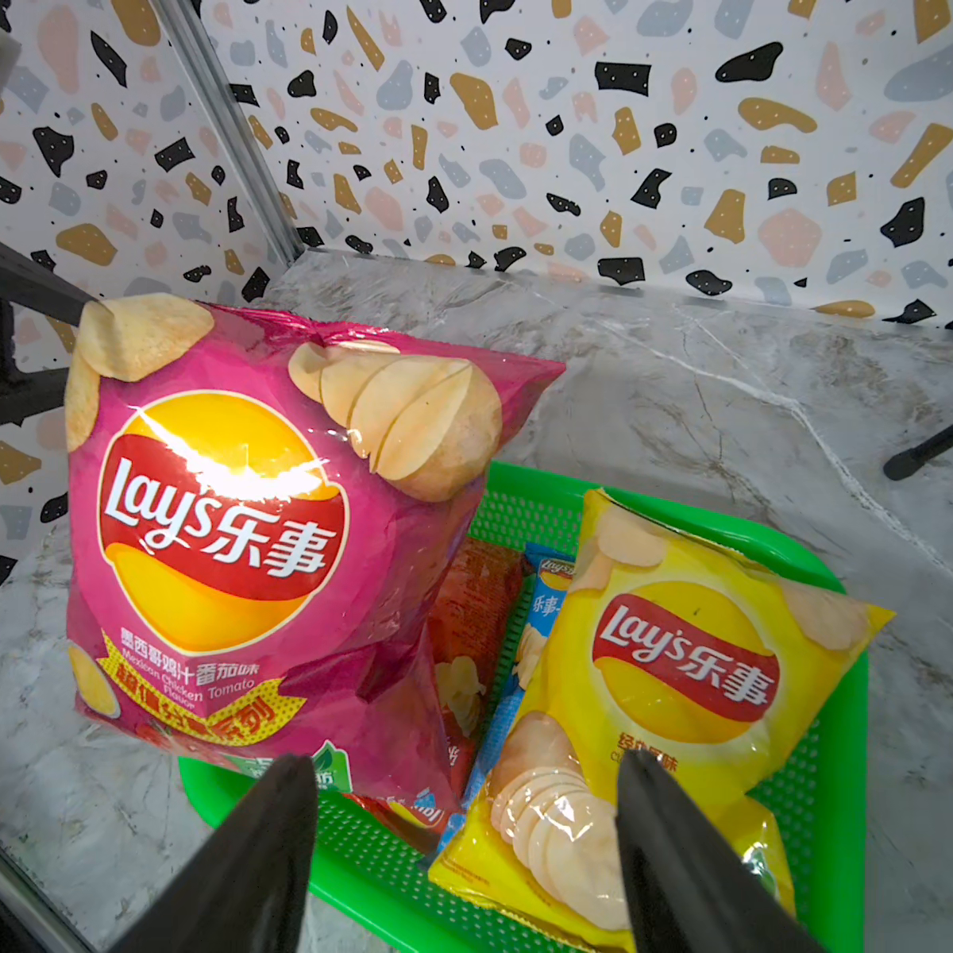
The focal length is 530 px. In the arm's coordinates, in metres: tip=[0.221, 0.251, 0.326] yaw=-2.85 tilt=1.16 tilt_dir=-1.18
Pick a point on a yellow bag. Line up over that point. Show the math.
Yellow bag: at (680, 659)
Spot straight below the gripper: (558, 872)
Gap right in the picture ≈ 0.066 m
Gap up in the picture ≈ 0.074 m
Picture right, in the arm's axes = (cos(yaw), sin(yaw)) = (cos(-2.85), sin(-2.85)) = (-0.958, -0.287)
Picture up, in the arm's axes = (-sin(yaw), cos(yaw)) = (0.287, -0.958)
Move = gap right · picture right + gap up · picture up = 0.066 · (-0.958, -0.287) + 0.074 · (0.287, -0.958) = (-0.042, -0.090) m
Target = tip + move = (0.221, 0.251) + (-0.042, -0.090) = (0.179, 0.161) m
Distance to move = √((-0.042)² + (-0.090)²) = 0.099 m
Lined up before moving (within 0.02 m)? 0.099 ≥ 0.02, so no
